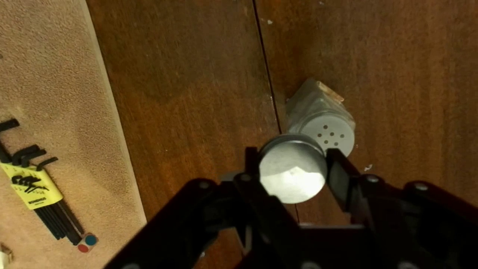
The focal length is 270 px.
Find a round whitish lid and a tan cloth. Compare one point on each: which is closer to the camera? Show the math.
Round whitish lid: at (327, 128), depth ≈ 19.9 cm
Tan cloth: at (55, 90), depth ≈ 32.2 cm
Depths: 19.9 < 32.2
Answer: round whitish lid
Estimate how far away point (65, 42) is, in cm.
29.7
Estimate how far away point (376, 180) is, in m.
0.12
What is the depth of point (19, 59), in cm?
31.3
